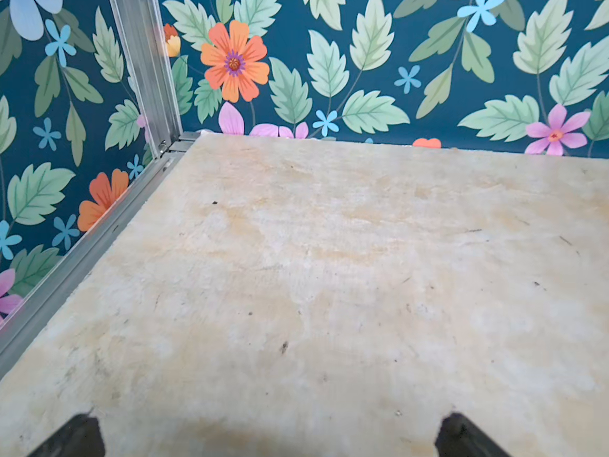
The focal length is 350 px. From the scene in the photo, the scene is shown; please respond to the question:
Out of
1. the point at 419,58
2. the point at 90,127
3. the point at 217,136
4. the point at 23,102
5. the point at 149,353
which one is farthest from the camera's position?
the point at 217,136

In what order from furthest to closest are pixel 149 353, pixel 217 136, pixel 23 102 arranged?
pixel 217 136 → pixel 23 102 → pixel 149 353

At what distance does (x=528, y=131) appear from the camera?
1.366 ft

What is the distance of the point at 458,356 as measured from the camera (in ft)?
0.72

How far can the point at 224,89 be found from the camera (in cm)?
44.1

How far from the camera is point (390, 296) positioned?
254mm

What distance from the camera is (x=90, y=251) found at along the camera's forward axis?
1.061 feet

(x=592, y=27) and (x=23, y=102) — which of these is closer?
(x=23, y=102)

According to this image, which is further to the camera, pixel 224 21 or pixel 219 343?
pixel 224 21

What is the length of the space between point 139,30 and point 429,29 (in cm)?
31.7

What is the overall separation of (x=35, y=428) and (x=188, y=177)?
25.5cm

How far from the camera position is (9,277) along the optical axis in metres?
0.28

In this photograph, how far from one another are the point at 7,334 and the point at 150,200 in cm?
15.9

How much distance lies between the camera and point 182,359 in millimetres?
214

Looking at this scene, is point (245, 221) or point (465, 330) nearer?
point (465, 330)

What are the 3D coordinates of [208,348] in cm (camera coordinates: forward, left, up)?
(22.0, 6.2, -7.1)

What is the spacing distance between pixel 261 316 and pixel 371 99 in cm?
28.7

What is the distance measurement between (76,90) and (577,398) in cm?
44.8

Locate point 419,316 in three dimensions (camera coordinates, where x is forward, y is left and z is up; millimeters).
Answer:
(242, -75, -55)

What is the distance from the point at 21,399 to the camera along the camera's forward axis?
0.20m

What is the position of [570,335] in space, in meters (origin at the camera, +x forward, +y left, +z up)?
(0.234, -0.164, -0.062)

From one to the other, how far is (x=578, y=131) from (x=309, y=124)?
294mm

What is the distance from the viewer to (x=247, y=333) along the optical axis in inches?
9.02
